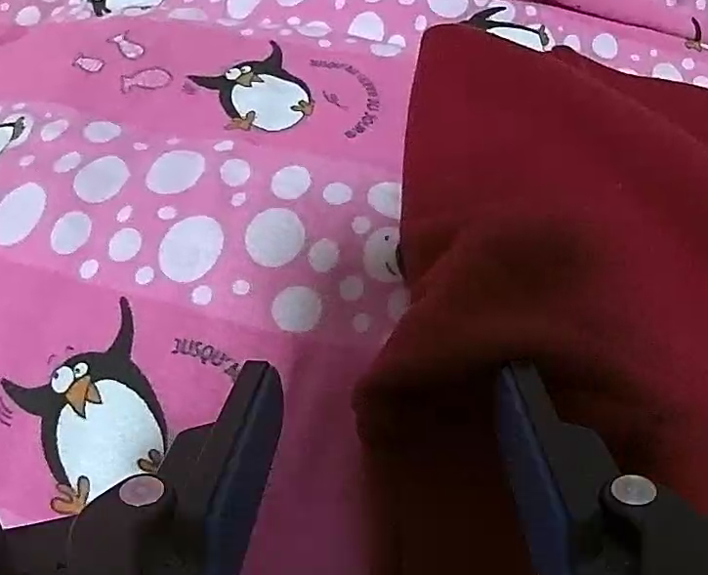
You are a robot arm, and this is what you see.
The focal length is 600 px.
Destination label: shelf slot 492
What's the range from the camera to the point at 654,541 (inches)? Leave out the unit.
2.5
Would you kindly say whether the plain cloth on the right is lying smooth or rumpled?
It is rumpled, with folds.
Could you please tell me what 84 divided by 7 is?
84 divided by 7 is 12.
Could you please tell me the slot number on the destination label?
The destination label gives slot number 492.
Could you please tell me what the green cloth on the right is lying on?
The cloth is red; it's on printed fabric.
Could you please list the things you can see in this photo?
I can see a patterned pink fabric with cartoon penguins, a dark red cloth, and two dark gripper fingers.
